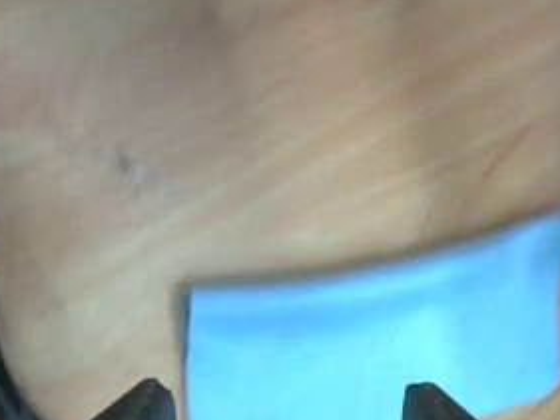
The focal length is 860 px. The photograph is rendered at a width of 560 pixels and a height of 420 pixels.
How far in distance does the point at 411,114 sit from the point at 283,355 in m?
0.08

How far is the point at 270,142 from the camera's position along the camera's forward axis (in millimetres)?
236

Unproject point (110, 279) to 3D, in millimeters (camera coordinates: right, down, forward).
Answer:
(-43, 18, 220)

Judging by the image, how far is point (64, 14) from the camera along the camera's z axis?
8.06 inches

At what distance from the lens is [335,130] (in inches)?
9.67

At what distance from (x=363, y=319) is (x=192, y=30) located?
98mm

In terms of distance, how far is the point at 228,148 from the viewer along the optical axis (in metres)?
0.23

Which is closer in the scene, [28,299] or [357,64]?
[28,299]

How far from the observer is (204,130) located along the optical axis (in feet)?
0.74

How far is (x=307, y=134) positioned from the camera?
241 mm

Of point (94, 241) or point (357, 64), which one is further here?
point (357, 64)

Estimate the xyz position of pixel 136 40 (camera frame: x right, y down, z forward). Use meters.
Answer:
(-0.035, -0.041, 0.214)

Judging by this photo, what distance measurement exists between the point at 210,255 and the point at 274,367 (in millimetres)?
39

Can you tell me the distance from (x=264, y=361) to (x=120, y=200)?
63 millimetres

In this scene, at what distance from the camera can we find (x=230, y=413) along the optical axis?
240mm

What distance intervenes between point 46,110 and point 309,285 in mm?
88

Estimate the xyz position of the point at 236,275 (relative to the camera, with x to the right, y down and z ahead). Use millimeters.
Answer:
(-12, 18, 237)

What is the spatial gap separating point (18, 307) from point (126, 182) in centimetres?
4.1

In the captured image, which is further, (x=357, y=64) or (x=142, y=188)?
(x=357, y=64)

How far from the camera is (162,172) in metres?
0.22

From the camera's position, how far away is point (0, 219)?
20.4 cm
